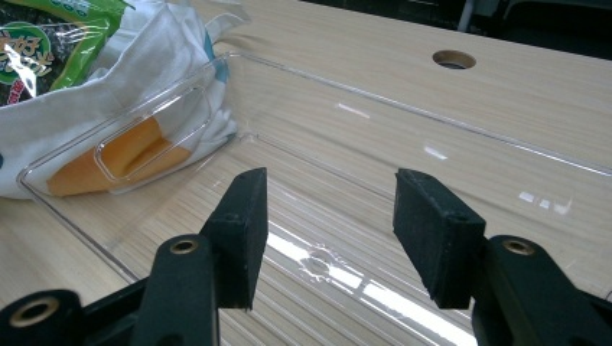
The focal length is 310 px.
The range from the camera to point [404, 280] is 0.189 meters.
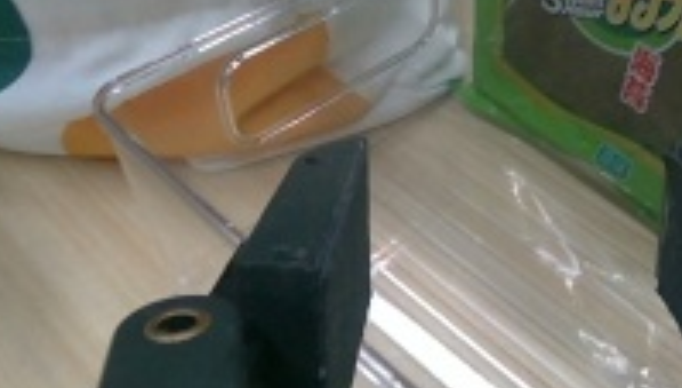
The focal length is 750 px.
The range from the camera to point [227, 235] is 0.256 meters.
